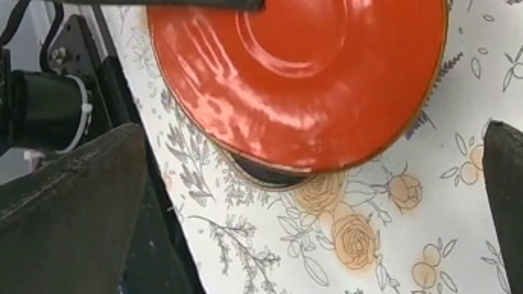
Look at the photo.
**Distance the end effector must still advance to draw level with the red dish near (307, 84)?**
2.2 in

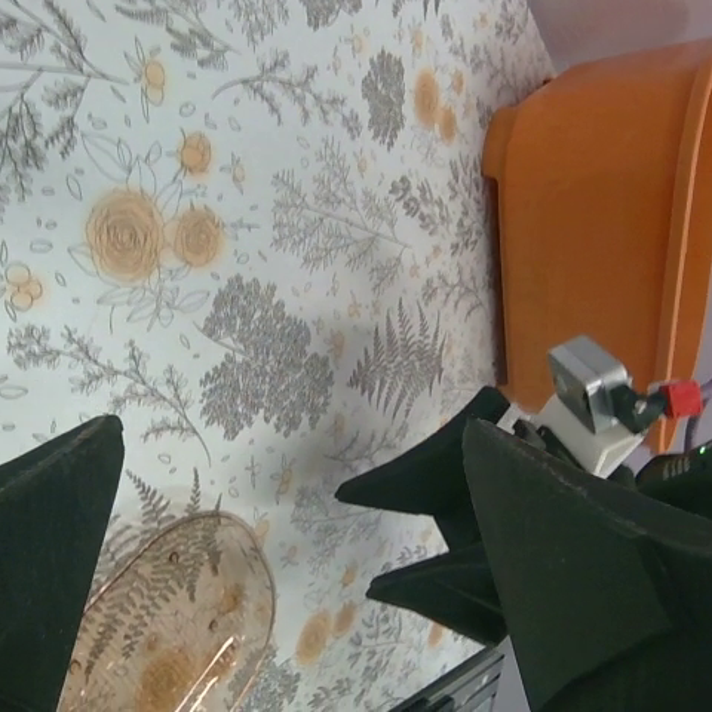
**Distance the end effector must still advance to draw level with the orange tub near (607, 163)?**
13.0 in

